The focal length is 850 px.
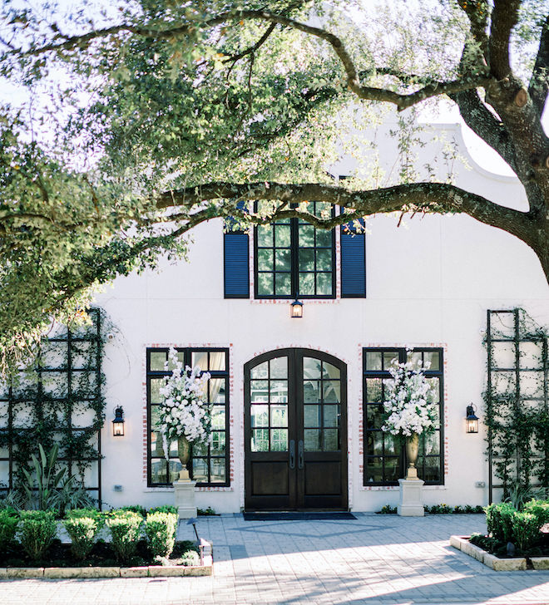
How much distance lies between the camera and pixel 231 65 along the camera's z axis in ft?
23.4

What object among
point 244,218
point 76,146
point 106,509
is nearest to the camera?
point 76,146

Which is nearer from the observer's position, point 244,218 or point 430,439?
point 244,218

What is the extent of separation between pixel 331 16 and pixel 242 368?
21.2 feet

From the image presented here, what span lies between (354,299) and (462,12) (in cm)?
597

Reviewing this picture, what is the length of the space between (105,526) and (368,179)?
505 centimetres

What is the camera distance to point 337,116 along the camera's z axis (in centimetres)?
927

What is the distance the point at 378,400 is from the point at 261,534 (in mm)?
2921

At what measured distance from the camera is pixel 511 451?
41.8 ft

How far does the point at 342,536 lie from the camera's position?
36.1 ft

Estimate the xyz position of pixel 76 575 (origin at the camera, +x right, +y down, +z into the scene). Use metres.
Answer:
(-1.98, 2.73, 8.48)

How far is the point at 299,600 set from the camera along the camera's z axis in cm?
796

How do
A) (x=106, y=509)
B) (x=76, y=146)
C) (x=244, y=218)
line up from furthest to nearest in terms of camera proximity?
(x=106, y=509) > (x=244, y=218) > (x=76, y=146)

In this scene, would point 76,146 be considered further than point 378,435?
No

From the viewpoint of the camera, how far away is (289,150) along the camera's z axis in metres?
8.45

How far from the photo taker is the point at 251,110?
7215 mm

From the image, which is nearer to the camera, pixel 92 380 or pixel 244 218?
pixel 244 218

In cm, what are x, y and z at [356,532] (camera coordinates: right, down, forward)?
(109, 305, 1127)

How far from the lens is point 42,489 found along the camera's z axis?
11.7 meters

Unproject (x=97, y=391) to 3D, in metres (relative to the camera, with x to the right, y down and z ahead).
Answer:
(-2.58, 1.29, 12.39)

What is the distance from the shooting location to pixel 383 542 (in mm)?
10602

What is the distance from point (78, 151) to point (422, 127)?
368 centimetres

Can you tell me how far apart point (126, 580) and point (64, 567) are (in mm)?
673
